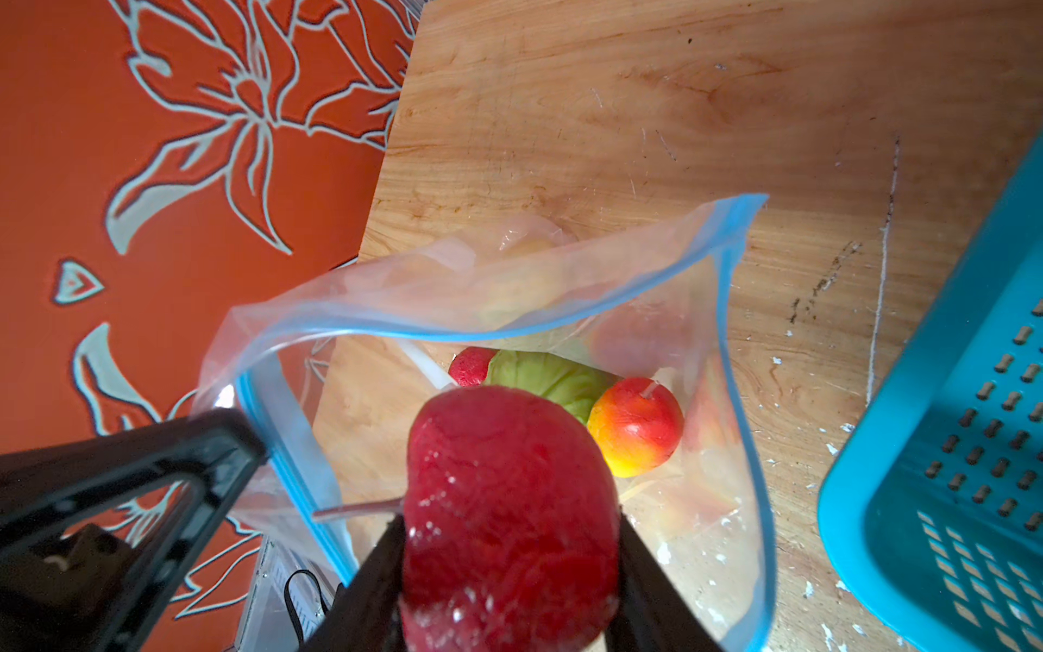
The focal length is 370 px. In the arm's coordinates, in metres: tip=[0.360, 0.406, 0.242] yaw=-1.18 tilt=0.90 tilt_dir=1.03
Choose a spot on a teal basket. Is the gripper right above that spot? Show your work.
Teal basket: pixel (932, 490)
Spot straight below the gripper: (651, 455)
Offset right in the image ≈ 0.120 m
Offset up in the image ≈ -0.018 m
Image right, in the arm's axes = (cos(yaw), sin(yaw)) = (cos(-1.18), sin(-1.18)) = (0.381, -0.925)
Image up, in the arm's axes = (-sin(yaw), cos(yaw)) = (0.925, 0.381)
Move = offset right × image right + offset up × image up = 0.120 × (0.381, -0.925) + (-0.018) × (0.925, 0.381) = (0.029, -0.118) m
Goal = tip + move = (0.360, 0.406) + (0.029, -0.118) = (0.389, 0.288) m
Length of the move = √(0.029² + (-0.118)²) = 0.122 m
Lined up (within 0.02 m)? 0.122 ≥ 0.02, so no
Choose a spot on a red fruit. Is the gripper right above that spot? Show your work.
Red fruit: pixel (512, 506)
Spot straight below the gripper: (651, 455)
Offset right in the image ≈ 0.018 m (measured parallel to the ground, though from here the point appears left of the landing spot)
Offset up in the image ≈ 0.010 m (measured parallel to the ground, though from here the point appears below the landing spot)
Image right, in the arm's axes = (cos(yaw), sin(yaw)) = (cos(-1.18), sin(-1.18)) = (0.381, -0.925)
Image up, in the arm's axes = (-sin(yaw), cos(yaw)) = (0.925, 0.381)
Move = offset right × image right + offset up × image up = 0.018 × (0.381, -0.925) + 0.010 × (0.925, 0.381) = (0.016, -0.013) m
Goal = tip + move = (0.360, 0.406) + (0.016, -0.013) = (0.376, 0.393) m
Length of the move = √(0.016² + (-0.013)²) = 0.021 m
Lined up (within 0.02 m)? 0.021 ≥ 0.02, so no
